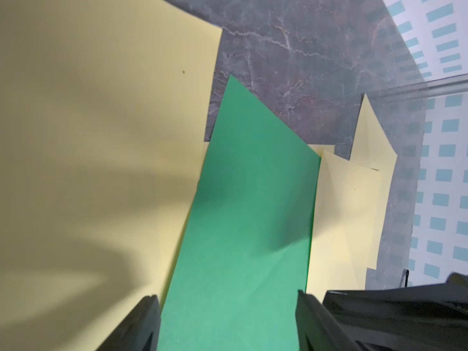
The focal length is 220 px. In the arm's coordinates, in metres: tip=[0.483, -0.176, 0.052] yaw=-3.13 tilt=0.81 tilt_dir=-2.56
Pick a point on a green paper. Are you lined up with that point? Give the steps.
Green paper: pixel (229, 341)
Spot straight below the gripper: (187, 283)
Error right in the picture ≈ 0.032 m
Error up in the picture ≈ -0.049 m
Picture right, in the arm's axes = (cos(yaw), sin(yaw)) = (cos(-3.13), sin(-3.13)) = (-1.000, -0.012)
Picture up, in the arm's axes = (-sin(yaw), cos(yaw)) = (0.012, -1.000)
Move = error right · picture right + error up · picture up = 0.032 · (-1.000, -0.012) + (-0.049) · (0.012, -1.000) = (-0.033, 0.049) m
Target = tip + move = (0.483, -0.176) + (-0.033, 0.049) = (0.450, -0.127) m
Distance to move = √((-0.033)² + 0.049²) = 0.059 m
Lined up (within 0.02 m)? 0.059 ≥ 0.02, so no
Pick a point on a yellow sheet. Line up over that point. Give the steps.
Yellow sheet: pixel (61, 94)
Spot straight below the gripper: (187, 283)
Error right in the picture ≈ -0.052 m
Error up in the picture ≈ 0.083 m
Picture right, in the arm's axes = (cos(yaw), sin(yaw)) = (cos(-3.13), sin(-3.13)) = (-1.000, -0.012)
Picture up, in the arm's axes = (-sin(yaw), cos(yaw)) = (0.012, -1.000)
Move = error right · picture right + error up · picture up = -0.052 · (-1.000, -0.012) + 0.083 · (0.012, -1.000) = (0.053, -0.082) m
Target = tip + move = (0.483, -0.176) + (0.053, -0.082) = (0.536, -0.258) m
Distance to move = √(0.053² + (-0.082)²) = 0.098 m
Lined up already (within 0.02 m)? 0.098 ≥ 0.02, so no
